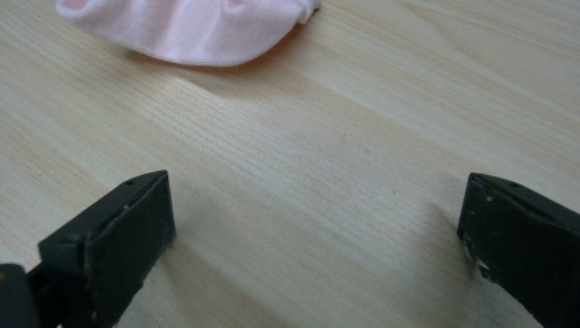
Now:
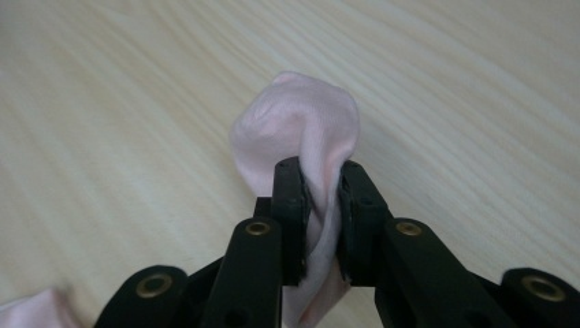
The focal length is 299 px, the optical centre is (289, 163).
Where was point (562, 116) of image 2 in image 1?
out of view
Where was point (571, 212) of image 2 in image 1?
out of view
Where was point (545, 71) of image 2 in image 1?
out of view
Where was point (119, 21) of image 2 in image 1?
out of view
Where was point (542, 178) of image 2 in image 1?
out of view
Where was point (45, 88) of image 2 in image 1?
out of view
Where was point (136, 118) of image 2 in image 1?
out of view
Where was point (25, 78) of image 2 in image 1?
out of view
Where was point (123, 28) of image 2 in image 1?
out of view
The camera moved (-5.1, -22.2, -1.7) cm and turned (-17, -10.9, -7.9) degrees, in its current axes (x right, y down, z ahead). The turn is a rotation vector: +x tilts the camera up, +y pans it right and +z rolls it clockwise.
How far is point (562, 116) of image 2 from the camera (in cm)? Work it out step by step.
In image 1: out of view, so can't triangulate
Estimated depth ≈ 15.2 cm
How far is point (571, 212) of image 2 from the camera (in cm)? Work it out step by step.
In image 1: out of view, so can't triangulate
Estimated depth ≈ 14.3 cm
